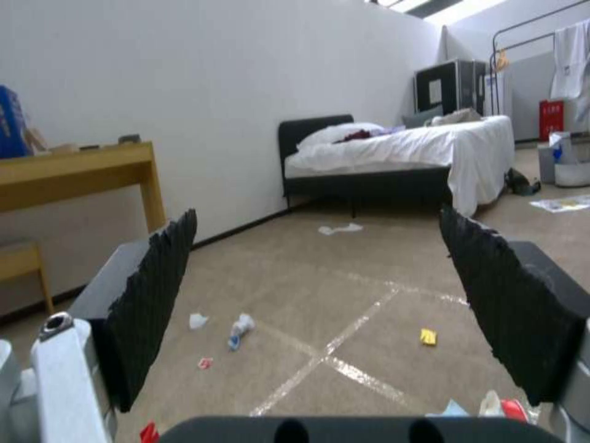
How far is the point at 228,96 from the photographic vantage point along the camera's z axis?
3059 mm

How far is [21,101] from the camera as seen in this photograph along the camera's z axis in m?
2.011

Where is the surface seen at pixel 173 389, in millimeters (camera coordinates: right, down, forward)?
(-455, 468, 1103)

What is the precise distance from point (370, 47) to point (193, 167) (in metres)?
3.265

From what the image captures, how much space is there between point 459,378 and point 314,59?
3550 mm

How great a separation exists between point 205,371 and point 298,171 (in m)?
2.372

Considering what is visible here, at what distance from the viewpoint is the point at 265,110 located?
3368mm

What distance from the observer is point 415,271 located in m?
1.619

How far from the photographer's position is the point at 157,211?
2.230 m

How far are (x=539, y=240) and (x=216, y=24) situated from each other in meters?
2.958

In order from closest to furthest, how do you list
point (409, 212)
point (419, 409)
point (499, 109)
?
point (419, 409) < point (409, 212) < point (499, 109)

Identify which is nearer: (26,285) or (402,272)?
(402,272)

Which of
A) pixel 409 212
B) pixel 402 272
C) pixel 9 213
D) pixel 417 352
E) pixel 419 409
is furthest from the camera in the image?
pixel 409 212

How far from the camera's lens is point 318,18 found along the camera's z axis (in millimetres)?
3904

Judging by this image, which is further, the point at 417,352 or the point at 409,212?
the point at 409,212

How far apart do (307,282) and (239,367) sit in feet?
2.216

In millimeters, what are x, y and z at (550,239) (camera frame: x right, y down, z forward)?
(1453, 77, 1689)

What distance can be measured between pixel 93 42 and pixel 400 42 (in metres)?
4.709

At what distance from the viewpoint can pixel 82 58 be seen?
88.15 inches

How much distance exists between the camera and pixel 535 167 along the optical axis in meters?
3.250

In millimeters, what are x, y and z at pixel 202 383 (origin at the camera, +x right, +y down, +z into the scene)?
(-345, 450, 1101)

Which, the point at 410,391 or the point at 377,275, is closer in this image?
the point at 410,391

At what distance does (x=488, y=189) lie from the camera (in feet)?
7.565
